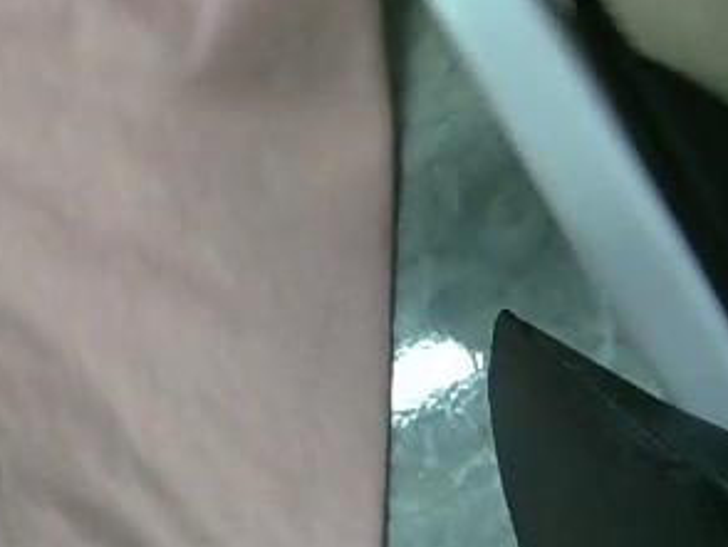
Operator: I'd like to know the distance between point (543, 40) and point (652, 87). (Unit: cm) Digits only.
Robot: 1.9
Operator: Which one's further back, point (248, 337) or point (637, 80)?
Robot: point (248, 337)
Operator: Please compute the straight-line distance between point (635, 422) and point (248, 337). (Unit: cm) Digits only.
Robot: 12.2
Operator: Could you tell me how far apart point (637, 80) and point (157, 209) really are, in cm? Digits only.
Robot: 12.0
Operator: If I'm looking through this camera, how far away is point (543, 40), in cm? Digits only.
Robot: 11.4
